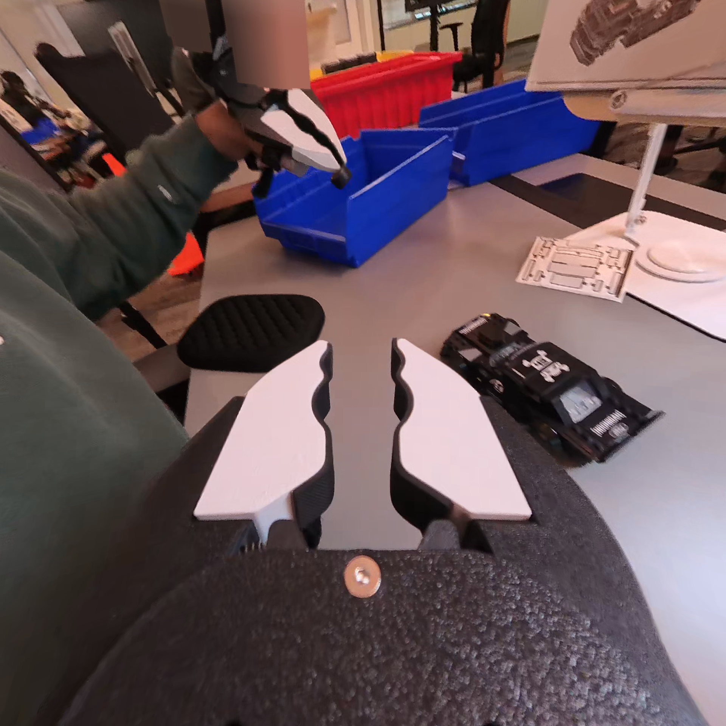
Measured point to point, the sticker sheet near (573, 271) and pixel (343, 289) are 29 cm apart.
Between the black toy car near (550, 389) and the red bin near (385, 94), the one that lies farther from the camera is the red bin.
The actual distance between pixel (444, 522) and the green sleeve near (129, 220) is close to 49 cm.
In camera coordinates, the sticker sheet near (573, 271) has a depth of 36 cm.
